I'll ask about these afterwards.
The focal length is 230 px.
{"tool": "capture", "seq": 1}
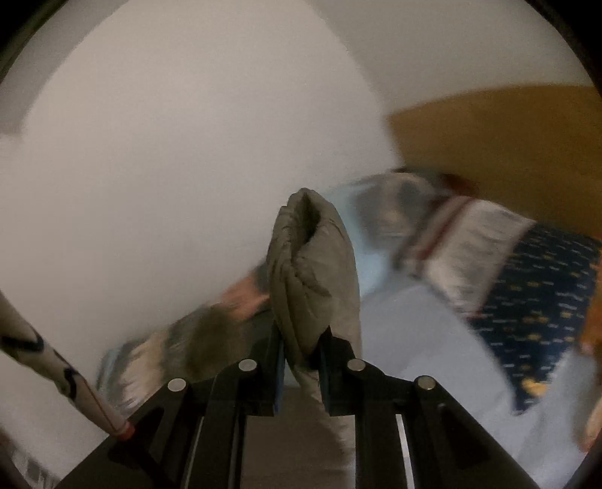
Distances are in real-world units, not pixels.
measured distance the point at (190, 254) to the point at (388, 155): 107.3 cm
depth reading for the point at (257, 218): 102.3 cm
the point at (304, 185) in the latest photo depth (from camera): 100.4 cm
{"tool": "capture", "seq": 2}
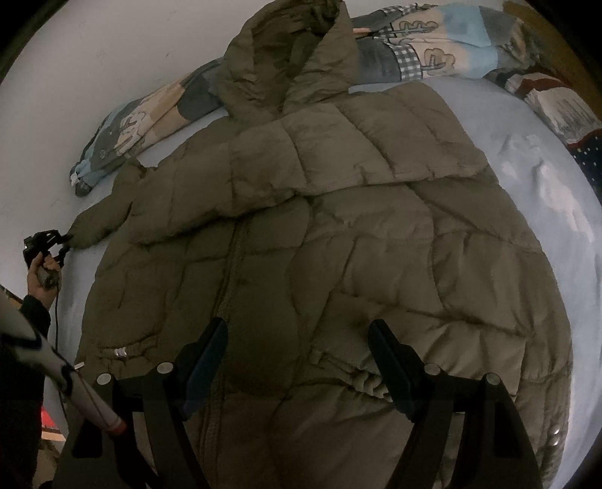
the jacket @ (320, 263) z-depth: 15.6 cm
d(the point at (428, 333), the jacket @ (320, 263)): 8.3 cm
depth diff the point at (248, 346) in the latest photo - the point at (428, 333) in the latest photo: 3.0 cm
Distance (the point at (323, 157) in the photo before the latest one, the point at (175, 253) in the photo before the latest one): 82.1 cm
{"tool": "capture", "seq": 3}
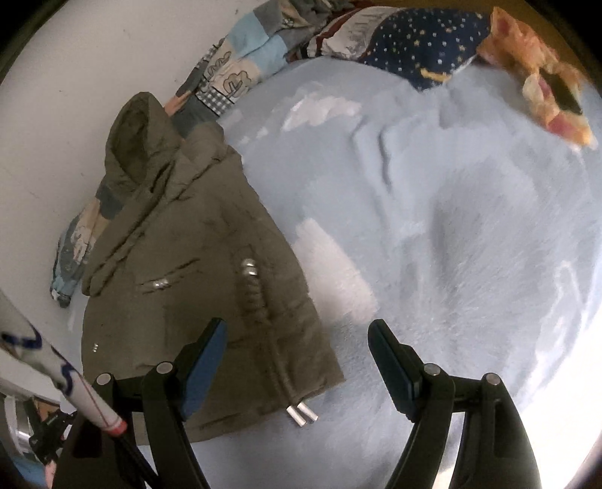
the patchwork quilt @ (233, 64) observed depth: 49.7 cm
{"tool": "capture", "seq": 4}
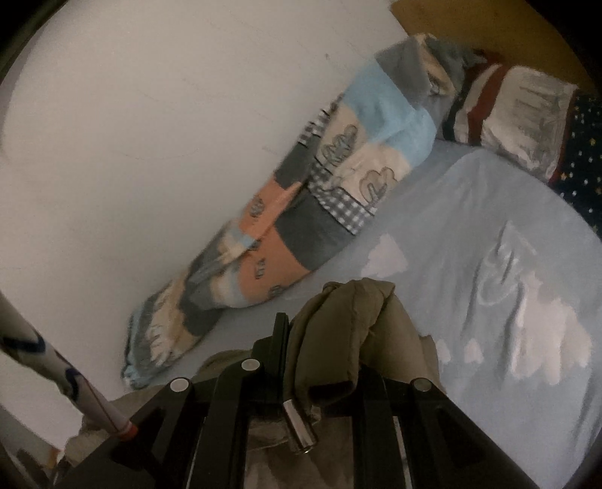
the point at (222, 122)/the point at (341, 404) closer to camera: the point at (341, 404)
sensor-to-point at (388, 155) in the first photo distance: 100.8 cm
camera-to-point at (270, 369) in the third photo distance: 13.7 cm
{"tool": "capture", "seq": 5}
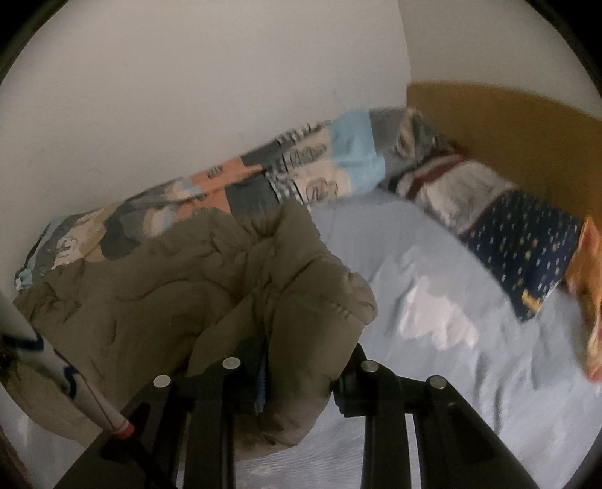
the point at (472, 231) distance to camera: 40.8 cm
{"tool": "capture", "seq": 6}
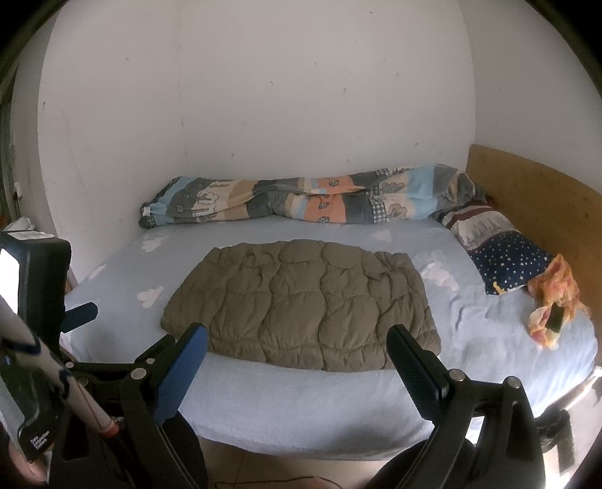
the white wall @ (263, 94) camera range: 115.8 cm
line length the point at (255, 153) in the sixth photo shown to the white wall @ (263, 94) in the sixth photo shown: 39.9 cm
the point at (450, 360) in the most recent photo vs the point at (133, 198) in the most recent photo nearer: the point at (450, 360) in the most recent photo
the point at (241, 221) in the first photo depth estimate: 101.6 cm
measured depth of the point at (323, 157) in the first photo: 96.9 cm
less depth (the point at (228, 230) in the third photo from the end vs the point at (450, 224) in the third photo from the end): the point at (450, 224) in the third photo from the end
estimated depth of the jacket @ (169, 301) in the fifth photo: 17.2 cm
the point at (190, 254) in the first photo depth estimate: 102.6 cm
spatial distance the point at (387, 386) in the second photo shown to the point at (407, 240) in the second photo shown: 10.1 cm
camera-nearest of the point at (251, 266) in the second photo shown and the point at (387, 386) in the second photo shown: the point at (387, 386) in the second photo shown
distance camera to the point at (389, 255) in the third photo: 16.4 cm
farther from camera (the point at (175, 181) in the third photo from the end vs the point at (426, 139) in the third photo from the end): the point at (175, 181) in the third photo from the end
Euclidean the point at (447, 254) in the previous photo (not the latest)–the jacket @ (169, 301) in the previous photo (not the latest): 46.9 cm
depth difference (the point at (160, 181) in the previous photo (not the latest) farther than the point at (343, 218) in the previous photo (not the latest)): 35.1 cm
